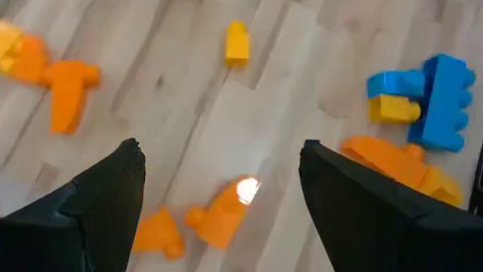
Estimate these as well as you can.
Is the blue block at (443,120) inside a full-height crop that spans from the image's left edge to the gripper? No.
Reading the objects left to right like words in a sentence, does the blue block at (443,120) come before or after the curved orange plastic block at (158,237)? After.
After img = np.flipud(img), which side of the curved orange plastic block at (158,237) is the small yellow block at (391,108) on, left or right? Right.
